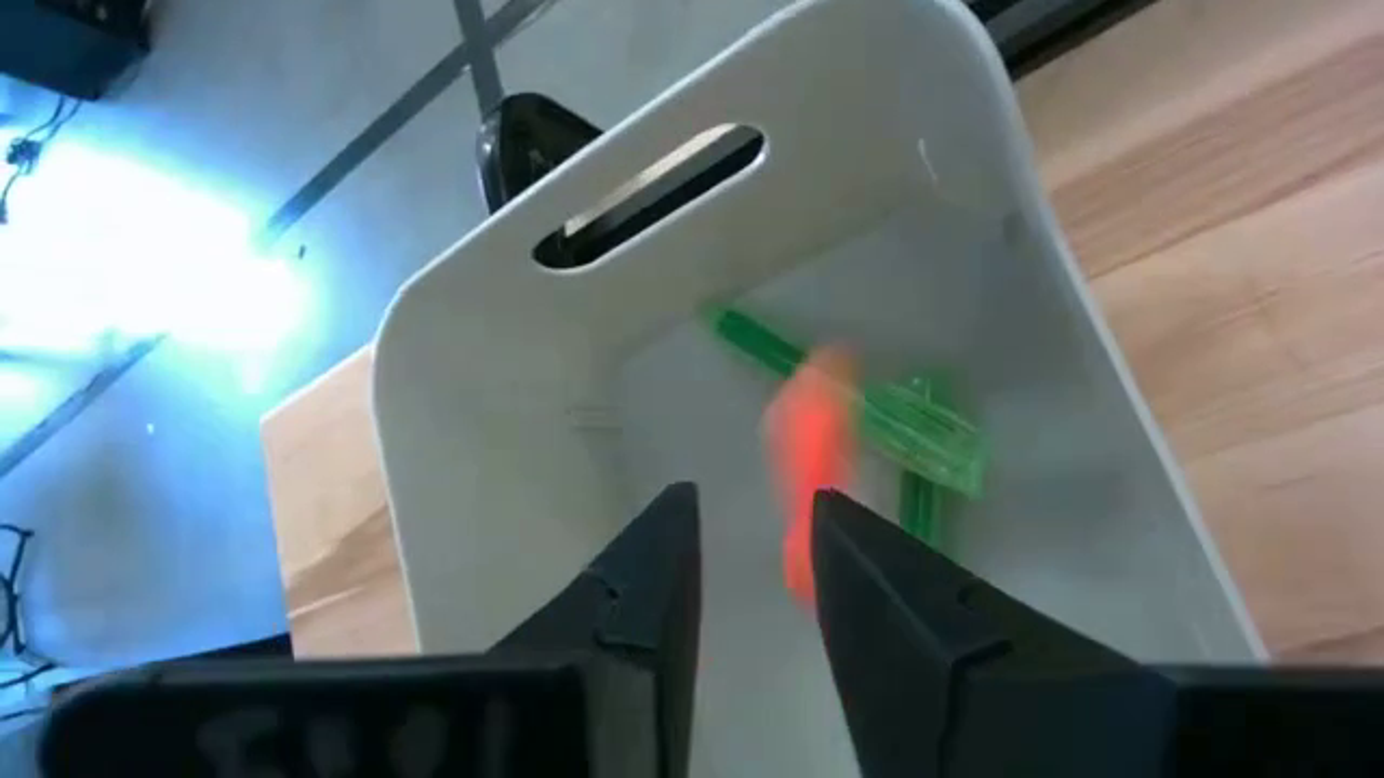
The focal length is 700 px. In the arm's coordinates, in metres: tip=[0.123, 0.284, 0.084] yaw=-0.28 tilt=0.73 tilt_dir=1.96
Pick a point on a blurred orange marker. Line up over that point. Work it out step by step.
Blurred orange marker: at (812, 452)
Going straight down, the gripper lands at: (883, 524)
Error right in the picture ~ -0.017 m
Error up in the picture ~ 0.018 m
Picture right, in the arm's axes = (cos(yaw), sin(yaw)) = (cos(-0.28), sin(-0.28)) = (0.961, -0.276)
Picture up, in the arm's axes = (-sin(yaw), cos(yaw)) = (0.276, 0.961)
Move = error right * picture right + error up * picture up = -0.017 * (0.961, -0.276) + 0.018 * (0.276, 0.961) = (-0.011, 0.022) m
Target = tip + move = (0.123, 0.284) + (-0.011, 0.022) = (0.112, 0.306) m
Length of the move = sqrt((-0.011)**2 + 0.022**2) = 0.025 m
Already lined up (within 0.02 m)? 0.025 >= 0.02, so no
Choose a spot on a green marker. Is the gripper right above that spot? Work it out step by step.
Green marker: at (909, 424)
Going straight down, the gripper lands at: (883, 524)
Error right in the picture ~ 0.009 m
Error up in the picture ~ 0.023 m
Picture right, in the arm's axes = (cos(yaw), sin(yaw)) = (cos(-0.28), sin(-0.28)) = (0.961, -0.276)
Picture up, in the arm's axes = (-sin(yaw), cos(yaw)) = (0.276, 0.961)
Move = error right * picture right + error up * picture up = 0.009 * (0.961, -0.276) + 0.023 * (0.276, 0.961) = (0.015, 0.020) m
Target = tip + move = (0.123, 0.284) + (0.015, 0.020) = (0.138, 0.304) m
Length of the move = sqrt(0.015**2 + 0.020**2) = 0.025 m
Lined up (within 0.02 m)? 0.025 >= 0.02, so no
